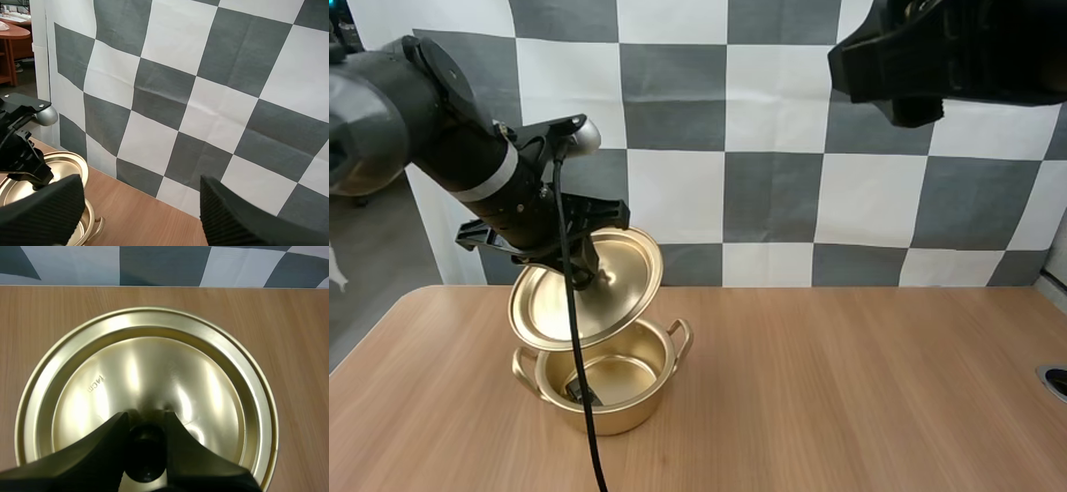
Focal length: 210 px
<question>Who is nearer to the camera, the lid at [67, 166] or the spot at [162, 48]?</question>
<answer>The lid at [67, 166] is closest.</answer>
<question>Tell me how far into the scene the spot at [15, 51] sits, measured from the camera.</question>
<answer>The spot at [15, 51] sits about 280 cm away.</answer>
<question>Depth of the spot at [328, 87] from the viewer?</question>
<answer>41 cm.</answer>
<question>The spot at [33, 12] vs the spot at [215, 197]: is the first one nearer the camera? Return a boolean.</question>
<answer>False</answer>
<question>Tell me the distance from the camera to the spot at [93, 134].</question>
<answer>70 cm or so.</answer>
<question>Between the spot at [162, 48] and the lid at [67, 166], how far is it?</question>
<answer>Just about 36 cm.</answer>
<question>Compute the depth of the spot at [180, 170] in camera coordinates.</question>
<answer>Close to 62 cm.</answer>
